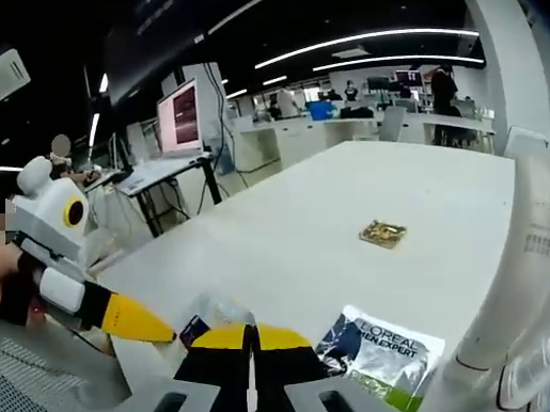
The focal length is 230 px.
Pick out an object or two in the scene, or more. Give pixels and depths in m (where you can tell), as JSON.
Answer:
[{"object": "tube", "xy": [517, 311]}, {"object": "sachet", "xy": [383, 359], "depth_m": 0.149}]

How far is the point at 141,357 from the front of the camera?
0.19m

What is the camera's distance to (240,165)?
3.76 m

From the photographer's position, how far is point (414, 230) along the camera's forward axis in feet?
1.05

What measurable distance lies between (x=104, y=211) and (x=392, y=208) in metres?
1.80

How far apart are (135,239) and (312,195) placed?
5.054ft

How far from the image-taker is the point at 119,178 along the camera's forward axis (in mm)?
686

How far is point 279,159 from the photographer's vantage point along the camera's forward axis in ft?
12.97

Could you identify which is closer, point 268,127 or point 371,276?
point 371,276

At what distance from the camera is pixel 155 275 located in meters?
0.34

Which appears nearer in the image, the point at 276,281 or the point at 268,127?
the point at 276,281

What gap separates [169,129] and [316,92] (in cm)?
522.9

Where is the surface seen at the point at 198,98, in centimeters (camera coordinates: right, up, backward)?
(-21.2, 31.5, -57.3)

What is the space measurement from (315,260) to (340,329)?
0.404 feet

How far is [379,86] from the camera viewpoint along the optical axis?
417.6 cm

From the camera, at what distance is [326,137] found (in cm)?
252.7

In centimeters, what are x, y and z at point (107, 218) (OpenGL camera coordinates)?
(-127.0, -6.8, -137.9)

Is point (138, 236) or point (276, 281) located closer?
point (276, 281)
